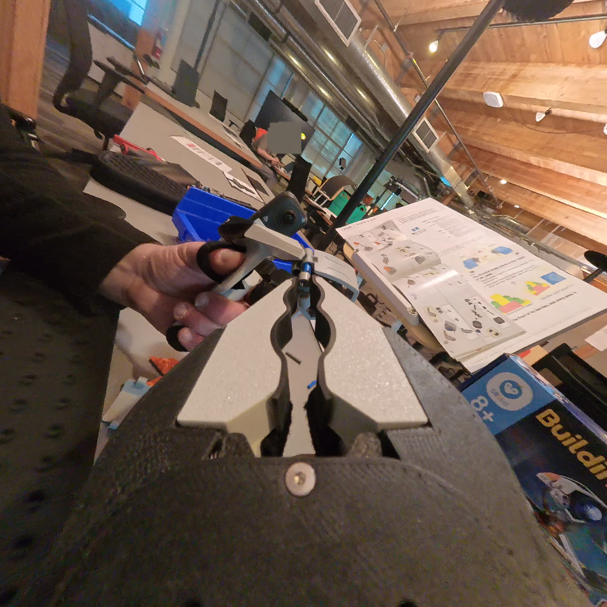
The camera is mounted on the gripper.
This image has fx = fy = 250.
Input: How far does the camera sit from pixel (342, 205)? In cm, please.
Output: Roughly 334.0 cm.
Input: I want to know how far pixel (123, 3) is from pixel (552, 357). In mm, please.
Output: My estimate is 6601 mm.
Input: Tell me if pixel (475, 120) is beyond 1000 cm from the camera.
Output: no
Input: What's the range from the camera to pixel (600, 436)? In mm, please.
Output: I'd estimate 260 mm.
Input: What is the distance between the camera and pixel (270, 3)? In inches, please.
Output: The depth is 169.6 in.
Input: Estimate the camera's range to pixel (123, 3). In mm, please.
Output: It's about 3807 mm away.
